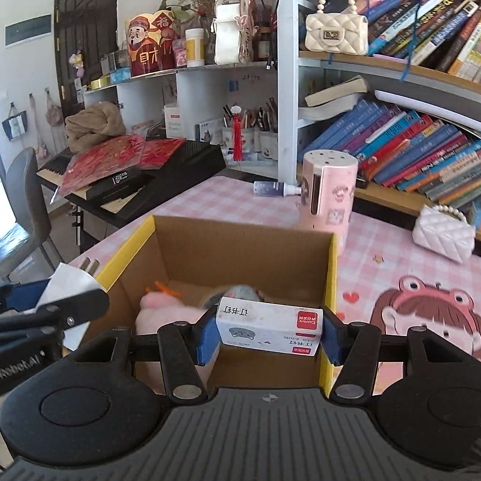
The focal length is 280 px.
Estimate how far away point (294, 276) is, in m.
0.34
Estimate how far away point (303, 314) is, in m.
0.12
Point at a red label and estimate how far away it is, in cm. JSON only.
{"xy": [307, 319], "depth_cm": 11.9}
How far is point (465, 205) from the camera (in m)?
0.49
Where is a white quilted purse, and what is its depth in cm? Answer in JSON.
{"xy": [449, 236], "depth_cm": 41.0}
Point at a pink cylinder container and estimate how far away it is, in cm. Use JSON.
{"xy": [330, 172], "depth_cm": 35.5}
